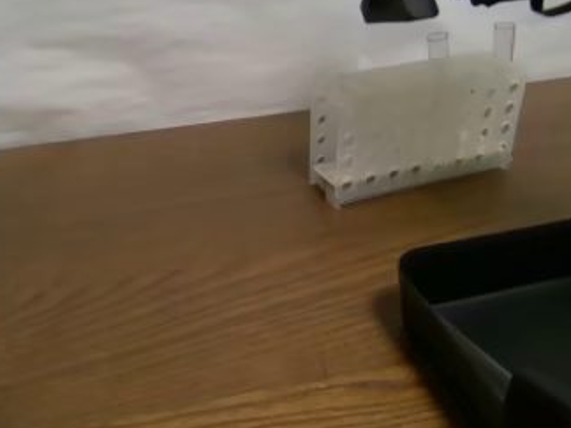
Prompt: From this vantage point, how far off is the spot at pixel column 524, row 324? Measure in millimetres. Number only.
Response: 371

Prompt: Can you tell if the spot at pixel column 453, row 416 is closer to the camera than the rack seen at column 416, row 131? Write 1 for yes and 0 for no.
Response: 1

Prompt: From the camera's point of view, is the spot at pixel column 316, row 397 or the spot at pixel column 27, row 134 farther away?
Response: spot at pixel column 27, row 134

